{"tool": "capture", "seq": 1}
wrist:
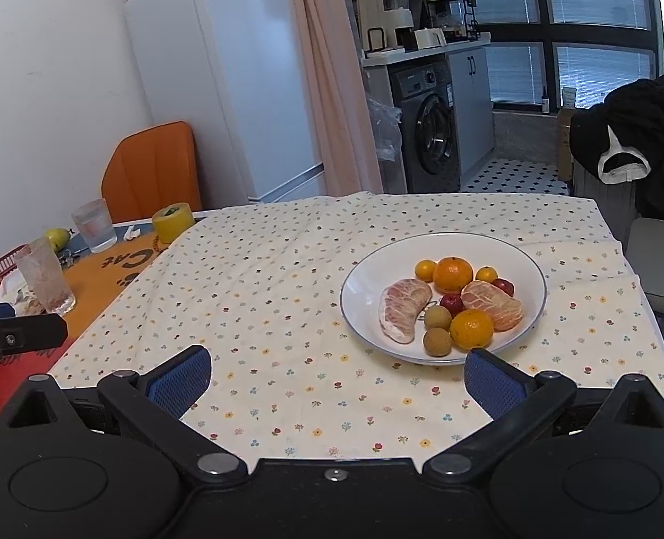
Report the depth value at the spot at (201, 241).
Its depth is about 66.6 cm.
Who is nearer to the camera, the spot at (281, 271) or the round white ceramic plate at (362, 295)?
The round white ceramic plate at (362, 295), it seems.
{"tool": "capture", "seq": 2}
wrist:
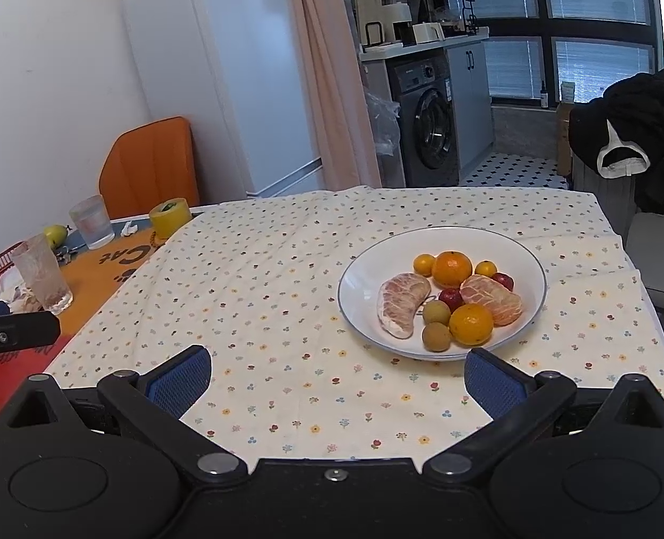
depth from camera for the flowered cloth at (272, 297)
The flowered cloth at (272, 297) sits about 47.3 cm away.
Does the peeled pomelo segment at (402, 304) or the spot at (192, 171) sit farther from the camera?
That would be the spot at (192, 171).
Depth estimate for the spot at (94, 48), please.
Approximately 111.5 cm.
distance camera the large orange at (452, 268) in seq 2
About 39.5 cm.
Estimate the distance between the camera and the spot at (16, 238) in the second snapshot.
Roughly 105.6 cm from the viewpoint.
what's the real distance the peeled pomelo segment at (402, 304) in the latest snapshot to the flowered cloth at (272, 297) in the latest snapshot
Somewhere around 16.7 cm.
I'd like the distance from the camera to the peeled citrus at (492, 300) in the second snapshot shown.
Around 34.6 cm.
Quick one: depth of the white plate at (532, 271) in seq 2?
About 36.0 cm.
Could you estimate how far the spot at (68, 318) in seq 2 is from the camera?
Estimated at 53.0 cm.
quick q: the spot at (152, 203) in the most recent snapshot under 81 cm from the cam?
nope
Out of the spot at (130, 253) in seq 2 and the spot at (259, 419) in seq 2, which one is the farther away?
The spot at (130, 253) in seq 2 is the farther one.
